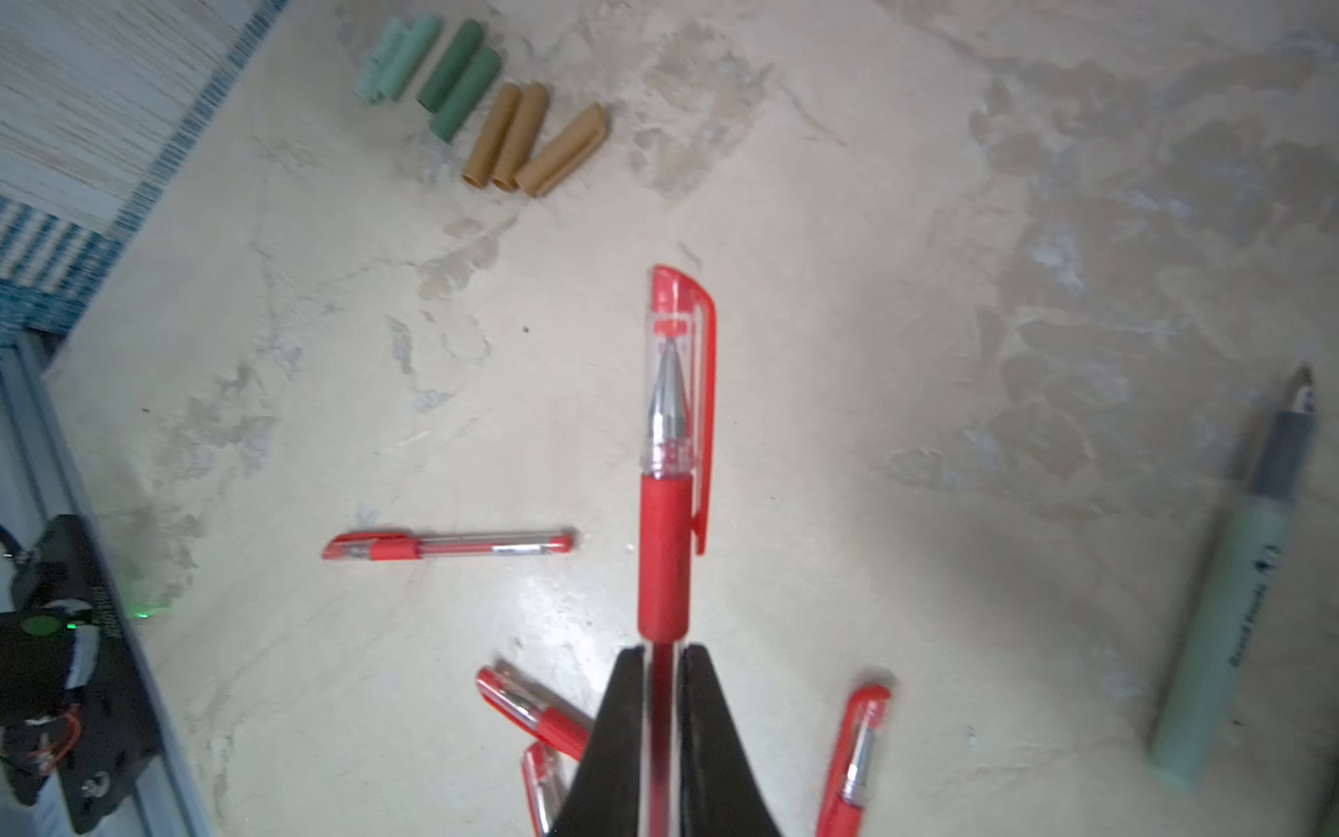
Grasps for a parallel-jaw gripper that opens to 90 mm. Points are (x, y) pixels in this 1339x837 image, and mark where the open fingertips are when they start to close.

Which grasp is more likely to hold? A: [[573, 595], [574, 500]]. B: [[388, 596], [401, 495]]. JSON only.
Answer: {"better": "B", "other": "off_balance"}

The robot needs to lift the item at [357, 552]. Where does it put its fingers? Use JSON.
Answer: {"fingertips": [[411, 587], [418, 508]]}

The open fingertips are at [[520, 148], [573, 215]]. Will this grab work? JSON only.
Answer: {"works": false, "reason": "blocked"}

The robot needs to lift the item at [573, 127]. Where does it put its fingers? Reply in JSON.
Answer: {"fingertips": [[575, 113], [606, 165]]}

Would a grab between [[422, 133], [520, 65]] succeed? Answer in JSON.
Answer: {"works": false, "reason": "slips"}

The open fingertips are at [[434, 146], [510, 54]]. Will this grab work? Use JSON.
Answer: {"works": true}

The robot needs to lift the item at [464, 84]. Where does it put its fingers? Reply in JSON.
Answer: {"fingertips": [[428, 156], [515, 45]]}

